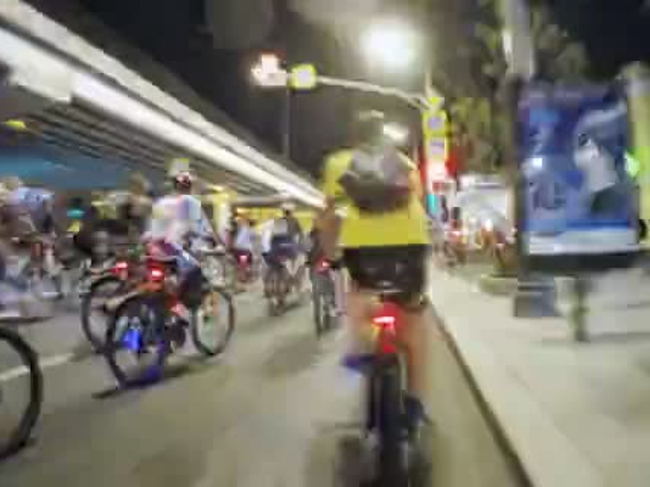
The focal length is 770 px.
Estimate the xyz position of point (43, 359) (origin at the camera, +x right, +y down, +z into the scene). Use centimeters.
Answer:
(-273, 113, 749)

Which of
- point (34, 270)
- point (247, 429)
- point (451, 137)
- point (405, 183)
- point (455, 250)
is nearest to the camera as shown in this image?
point (405, 183)

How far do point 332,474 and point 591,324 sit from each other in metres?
6.04

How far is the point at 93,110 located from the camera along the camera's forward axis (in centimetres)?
1952

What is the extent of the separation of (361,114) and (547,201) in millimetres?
6090

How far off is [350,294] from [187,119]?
2250 cm

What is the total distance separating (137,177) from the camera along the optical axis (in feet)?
27.1

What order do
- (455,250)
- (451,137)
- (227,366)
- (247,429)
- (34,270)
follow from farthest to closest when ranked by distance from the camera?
(451,137)
(455,250)
(34,270)
(227,366)
(247,429)

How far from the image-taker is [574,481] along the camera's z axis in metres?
3.50

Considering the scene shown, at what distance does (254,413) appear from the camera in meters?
5.43

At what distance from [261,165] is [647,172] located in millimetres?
27984

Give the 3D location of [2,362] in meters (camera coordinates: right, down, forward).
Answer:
(-1.83, 0.68, 4.37)

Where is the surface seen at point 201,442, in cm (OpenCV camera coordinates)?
(-74, 120, 463)

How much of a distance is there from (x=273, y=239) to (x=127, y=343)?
6.39 m

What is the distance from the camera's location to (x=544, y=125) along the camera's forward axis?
9263mm

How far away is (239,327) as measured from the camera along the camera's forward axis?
35.0 feet

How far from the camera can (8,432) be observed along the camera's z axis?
436cm

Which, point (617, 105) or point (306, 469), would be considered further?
point (617, 105)

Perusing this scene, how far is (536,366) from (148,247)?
3.57 m

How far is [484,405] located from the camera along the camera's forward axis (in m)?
5.40

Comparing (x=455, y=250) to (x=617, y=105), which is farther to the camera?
(x=455, y=250)

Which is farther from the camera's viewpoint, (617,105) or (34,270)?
(34,270)

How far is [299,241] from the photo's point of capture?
1348 cm
